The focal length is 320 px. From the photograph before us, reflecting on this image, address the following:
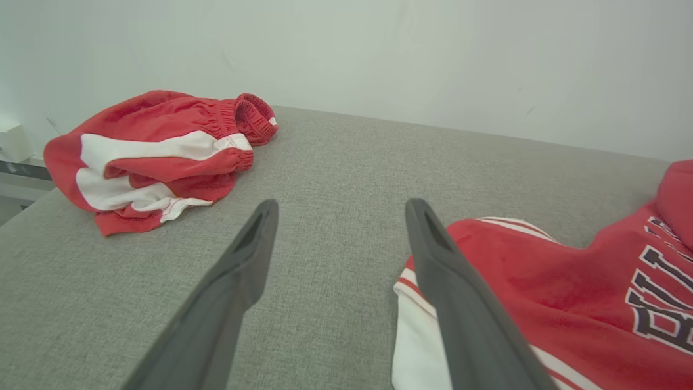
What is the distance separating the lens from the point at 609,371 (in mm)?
168

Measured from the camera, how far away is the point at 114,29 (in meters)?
0.584

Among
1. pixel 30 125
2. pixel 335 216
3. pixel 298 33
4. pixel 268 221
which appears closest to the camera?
pixel 268 221

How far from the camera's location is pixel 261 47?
0.581 meters

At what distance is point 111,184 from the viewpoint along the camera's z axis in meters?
0.229

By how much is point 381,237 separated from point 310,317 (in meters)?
0.084

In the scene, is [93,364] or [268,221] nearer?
[268,221]

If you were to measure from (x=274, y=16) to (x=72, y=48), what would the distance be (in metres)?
0.432

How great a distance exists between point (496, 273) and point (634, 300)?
0.296 ft

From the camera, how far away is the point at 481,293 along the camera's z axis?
0.069 m

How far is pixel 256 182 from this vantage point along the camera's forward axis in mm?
289

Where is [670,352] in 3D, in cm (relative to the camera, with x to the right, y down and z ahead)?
(18.3, 8.9, 16.9)

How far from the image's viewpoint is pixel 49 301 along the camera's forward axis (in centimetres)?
18.6

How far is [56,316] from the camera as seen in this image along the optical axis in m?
0.178

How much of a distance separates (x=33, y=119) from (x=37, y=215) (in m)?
0.673

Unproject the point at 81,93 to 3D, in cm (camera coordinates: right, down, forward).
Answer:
(-57.3, -22.0, 65.4)

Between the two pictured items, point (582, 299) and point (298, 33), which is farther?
point (298, 33)

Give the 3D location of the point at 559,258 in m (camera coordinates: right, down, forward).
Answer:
(0.134, 0.040, 0.197)

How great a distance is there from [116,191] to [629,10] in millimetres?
748

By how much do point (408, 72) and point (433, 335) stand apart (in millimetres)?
508

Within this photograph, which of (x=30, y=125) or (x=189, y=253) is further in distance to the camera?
(x=30, y=125)

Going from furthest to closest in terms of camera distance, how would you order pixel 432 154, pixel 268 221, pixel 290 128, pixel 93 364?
pixel 290 128 > pixel 432 154 > pixel 93 364 > pixel 268 221

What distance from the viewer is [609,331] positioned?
17.4cm
